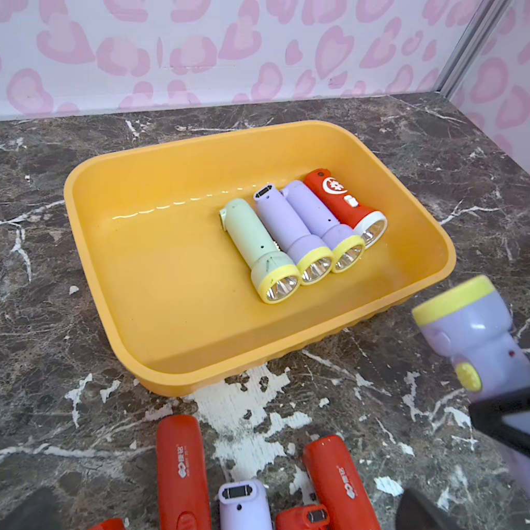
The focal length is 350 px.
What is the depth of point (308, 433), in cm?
31.0
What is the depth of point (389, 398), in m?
0.338
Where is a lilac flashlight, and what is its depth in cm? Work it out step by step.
Position in the image: (300, 243)
Endpoints: (264, 186), (323, 277)
Size in the image = sqrt((323 - 264)^2 + (277 - 186)^2) = 108 px
True size: about 12.1 cm
Depth = focal length * true size / size in the image = 350 * 12.1 / 108 = 39.2 cm
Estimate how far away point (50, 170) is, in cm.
43.6
